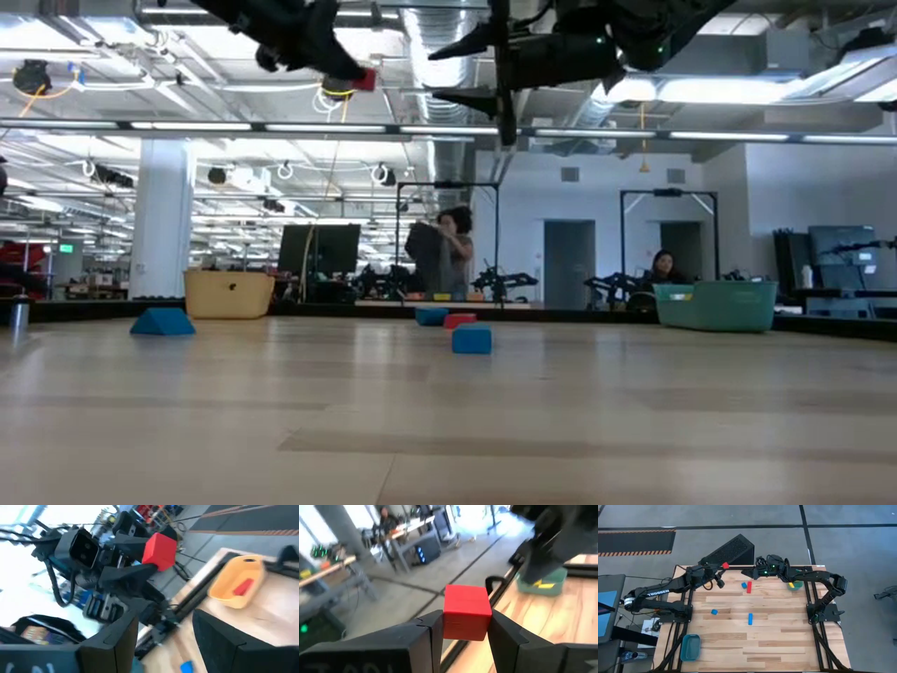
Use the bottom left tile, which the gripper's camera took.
(1) Before I do anything, I need to know how wide the orange bin located at (238, 585) is.
Solution: 0.161m
(2) which one is more distant the orange bin located at (238, 585) or the cube located at (159, 550)
Solution: the orange bin
